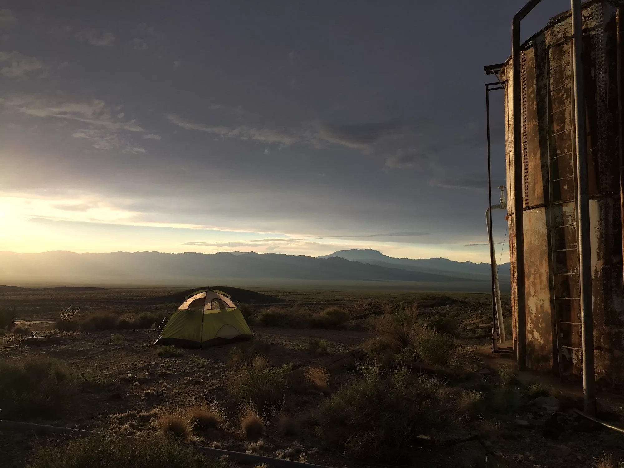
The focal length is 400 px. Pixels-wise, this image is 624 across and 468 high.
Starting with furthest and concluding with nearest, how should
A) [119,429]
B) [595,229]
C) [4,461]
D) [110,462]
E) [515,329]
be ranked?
[515,329], [595,229], [119,429], [4,461], [110,462]

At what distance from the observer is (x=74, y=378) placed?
29.1ft

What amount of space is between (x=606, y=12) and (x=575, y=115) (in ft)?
9.61

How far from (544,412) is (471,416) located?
1418 millimetres

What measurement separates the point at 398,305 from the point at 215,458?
1549 cm

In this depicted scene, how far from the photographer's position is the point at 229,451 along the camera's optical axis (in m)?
5.40

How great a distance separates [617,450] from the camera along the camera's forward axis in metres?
5.67

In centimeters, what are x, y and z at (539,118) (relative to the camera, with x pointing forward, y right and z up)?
(941, 533, 272)

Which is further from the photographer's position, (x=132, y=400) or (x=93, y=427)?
(x=132, y=400)

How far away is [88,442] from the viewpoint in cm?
430

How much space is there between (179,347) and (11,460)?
9.29m

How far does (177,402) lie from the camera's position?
8242 mm

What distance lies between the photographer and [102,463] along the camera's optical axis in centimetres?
406

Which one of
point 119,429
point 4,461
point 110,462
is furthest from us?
point 119,429

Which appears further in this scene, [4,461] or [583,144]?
[583,144]

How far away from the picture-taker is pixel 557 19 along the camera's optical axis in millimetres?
9039

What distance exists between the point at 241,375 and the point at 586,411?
6.44 m

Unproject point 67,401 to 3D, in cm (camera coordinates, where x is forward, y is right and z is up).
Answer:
(800, -488, -334)

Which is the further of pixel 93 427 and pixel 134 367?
pixel 134 367

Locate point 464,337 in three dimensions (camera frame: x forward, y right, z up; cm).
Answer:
(1717, 654, -443)

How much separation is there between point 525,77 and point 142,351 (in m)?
14.4

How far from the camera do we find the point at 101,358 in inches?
507

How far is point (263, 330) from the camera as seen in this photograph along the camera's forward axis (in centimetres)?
2083
